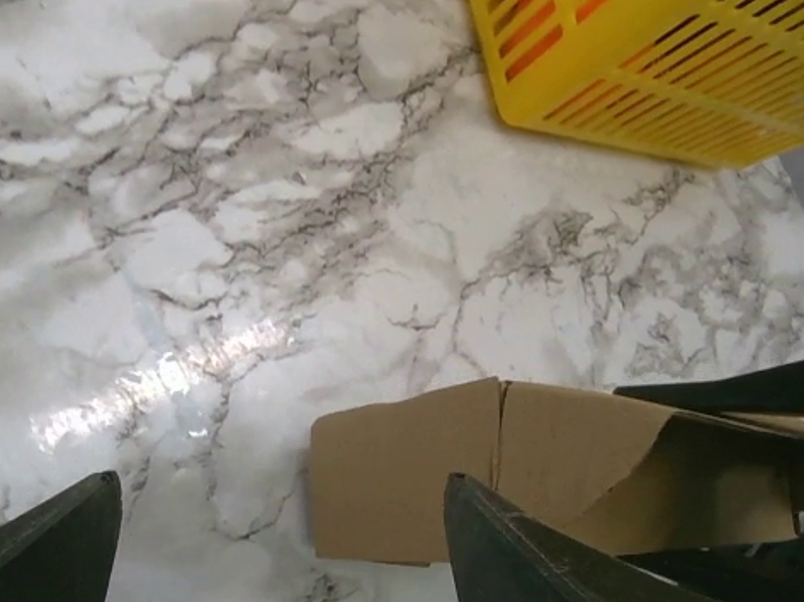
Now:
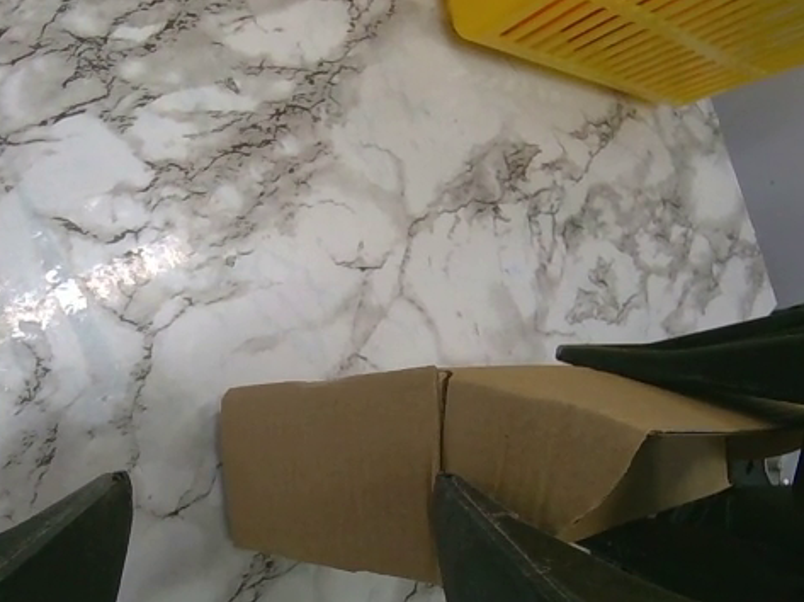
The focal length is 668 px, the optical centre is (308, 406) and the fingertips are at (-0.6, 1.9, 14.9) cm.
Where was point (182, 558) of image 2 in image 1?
[252, 577]
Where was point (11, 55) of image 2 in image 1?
[121, 167]
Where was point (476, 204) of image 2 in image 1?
[528, 269]
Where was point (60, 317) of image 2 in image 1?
[154, 369]
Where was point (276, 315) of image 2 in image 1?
[337, 368]
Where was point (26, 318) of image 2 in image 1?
[127, 370]
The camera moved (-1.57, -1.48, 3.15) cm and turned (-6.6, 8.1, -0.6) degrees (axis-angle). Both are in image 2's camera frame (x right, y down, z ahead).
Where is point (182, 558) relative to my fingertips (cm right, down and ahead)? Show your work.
In image 1: (252, 577)
Lens distortion: small
Corrected for the turn = (252, 577) rotated by (6.6, -8.1, 0.6) degrees = (156, 499)
Parallax in y = 499 - 558 = -59 px
Pixels from centre = 499 - 406 = 93 px
Depth = (focal length * move down - pixels from centre * move ahead) / parallax = (668 * (-1.48) - 93 * 3.15) / (-59) = (-988.64 - 292.95) / (-59) = -1281.59 / (-59) = 21.7 cm
Right of the camera = (x - centre x) * depth / focal length = (182 - 308) * 21.7 / 668 = -4.1 cm
Down from the camera = (y - centre y) * depth / focal length = (558 - 406) * 21.7 / 668 = 4.9 cm
Offset = (right, down, depth) - fingertips = (-4.1, 4.9, 21.7) - (-0.6, 1.9, 14.9) = (-3.5, 3.0, 6.8) cm
Between the fingers? no
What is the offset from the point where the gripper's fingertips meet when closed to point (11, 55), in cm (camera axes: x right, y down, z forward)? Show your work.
In image 1: (121, 167)
Lens distortion: small
Corrected for the turn = (121, 167) rotated by (6.6, -8.1, 0.6) degrees = (4, 57)
Parallax in x = 4 - 11 = -7 px, too small to triangulate
Depth by eye: about 20.2 cm
Right of the camera: about -9.1 cm
Down from the camera: about -10.8 cm
Offset = (right, down, depth) - fingertips = (-9.1, -10.8, 20.2) - (-0.6, 1.9, 14.9) = (-8.5, -12.7, 5.3) cm
Between the fingers? no
